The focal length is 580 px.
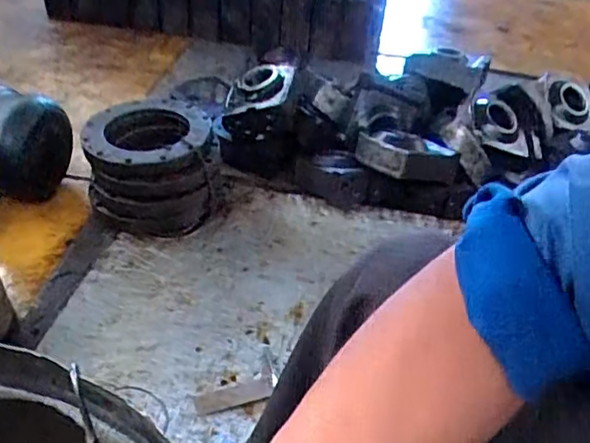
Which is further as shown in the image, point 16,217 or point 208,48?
point 208,48

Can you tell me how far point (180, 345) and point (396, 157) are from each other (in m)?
0.637

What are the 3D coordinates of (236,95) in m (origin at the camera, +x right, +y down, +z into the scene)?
(-0.144, -0.311, 1.434)

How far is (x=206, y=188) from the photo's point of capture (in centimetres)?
121.2

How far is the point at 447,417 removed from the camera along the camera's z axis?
0.293m

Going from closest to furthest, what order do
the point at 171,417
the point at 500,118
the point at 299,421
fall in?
the point at 299,421 → the point at 171,417 → the point at 500,118

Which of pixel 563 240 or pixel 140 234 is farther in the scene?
pixel 140 234

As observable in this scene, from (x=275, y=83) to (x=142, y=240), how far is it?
50.1 centimetres

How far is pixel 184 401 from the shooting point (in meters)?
0.923

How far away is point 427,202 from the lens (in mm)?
1444

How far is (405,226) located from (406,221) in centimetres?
1.4

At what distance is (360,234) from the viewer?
1.296m

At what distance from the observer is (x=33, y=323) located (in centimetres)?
100.9

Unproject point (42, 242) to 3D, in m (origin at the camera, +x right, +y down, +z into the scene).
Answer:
(-0.513, 0.043, 1.182)

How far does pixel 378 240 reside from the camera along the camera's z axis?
1306 millimetres

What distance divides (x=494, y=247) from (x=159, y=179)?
924 mm

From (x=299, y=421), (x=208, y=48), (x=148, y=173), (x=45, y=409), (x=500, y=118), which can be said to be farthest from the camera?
(x=208, y=48)

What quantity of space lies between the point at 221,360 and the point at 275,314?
0.511ft

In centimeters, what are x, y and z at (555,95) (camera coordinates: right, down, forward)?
(86.3, -41.7, 192.5)

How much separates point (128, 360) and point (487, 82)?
2.148m

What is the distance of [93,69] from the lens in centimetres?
171.7

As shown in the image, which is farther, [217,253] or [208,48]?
[208,48]

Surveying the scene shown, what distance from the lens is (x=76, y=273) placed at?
107.7 centimetres
